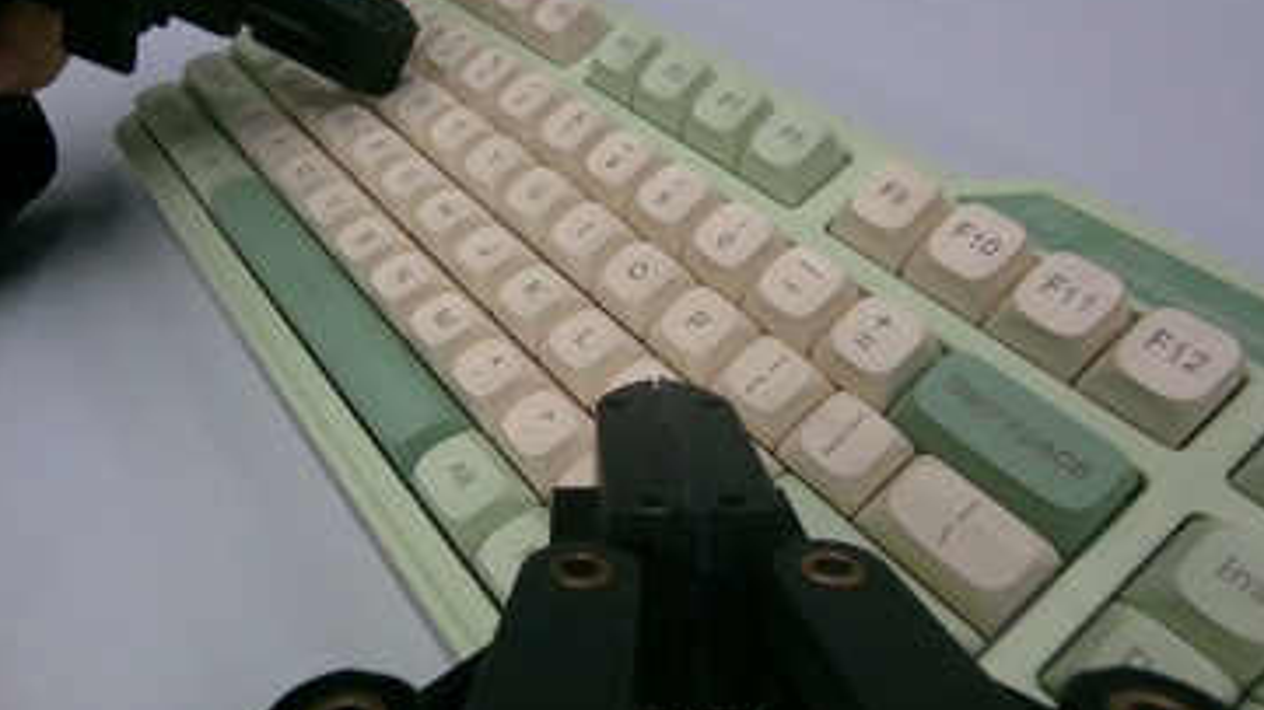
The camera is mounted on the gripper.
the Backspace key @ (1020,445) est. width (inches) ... 0.7
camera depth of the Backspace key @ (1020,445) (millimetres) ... 124
